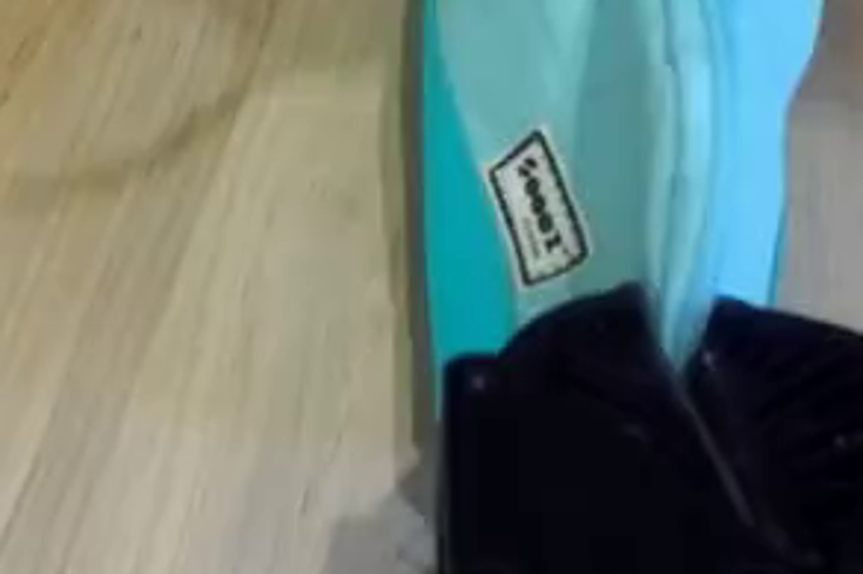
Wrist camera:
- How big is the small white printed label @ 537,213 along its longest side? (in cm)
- around 2.8 centimetres
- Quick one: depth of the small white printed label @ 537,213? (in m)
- Maybe 0.211 metres.
